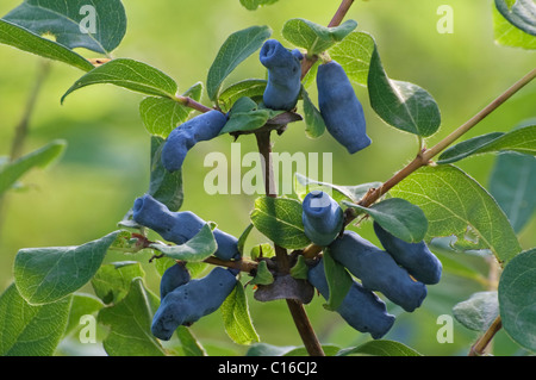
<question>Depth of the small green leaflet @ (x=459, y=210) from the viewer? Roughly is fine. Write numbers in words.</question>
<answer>twelve inches</answer>
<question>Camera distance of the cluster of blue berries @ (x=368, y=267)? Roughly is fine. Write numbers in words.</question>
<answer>eleven inches</answer>
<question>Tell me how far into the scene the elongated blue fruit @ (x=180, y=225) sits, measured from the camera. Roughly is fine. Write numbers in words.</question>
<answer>twelve inches</answer>
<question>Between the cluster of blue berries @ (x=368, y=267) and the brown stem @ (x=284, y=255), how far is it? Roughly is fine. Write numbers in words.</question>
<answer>one inch</answer>
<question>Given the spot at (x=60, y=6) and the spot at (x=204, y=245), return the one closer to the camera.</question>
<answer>the spot at (x=204, y=245)</answer>
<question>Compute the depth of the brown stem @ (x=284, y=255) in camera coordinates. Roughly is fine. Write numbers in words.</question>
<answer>twelve inches</answer>
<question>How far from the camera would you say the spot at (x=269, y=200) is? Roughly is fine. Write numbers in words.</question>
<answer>twelve inches</answer>
